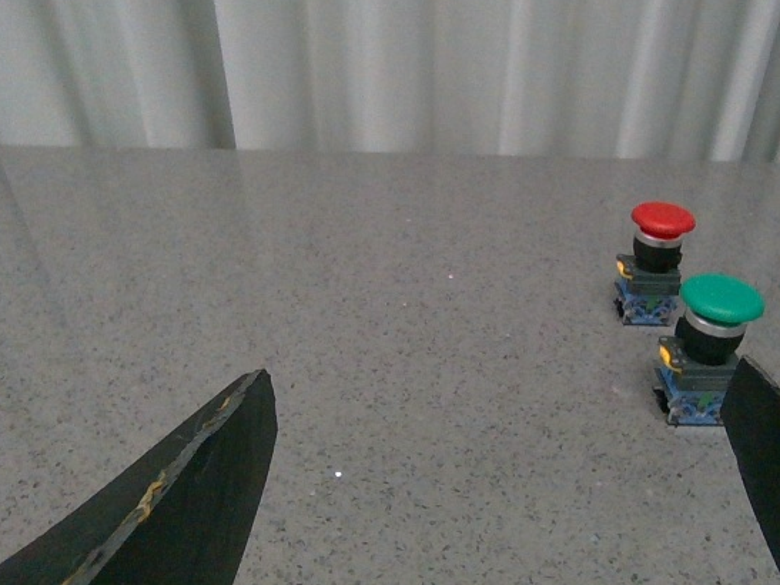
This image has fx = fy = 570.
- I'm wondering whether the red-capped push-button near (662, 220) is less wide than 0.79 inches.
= no
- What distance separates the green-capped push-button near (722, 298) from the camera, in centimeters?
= 27.2
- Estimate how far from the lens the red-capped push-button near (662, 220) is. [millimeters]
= 346
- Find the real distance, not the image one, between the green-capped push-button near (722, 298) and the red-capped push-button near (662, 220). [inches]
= 3.4
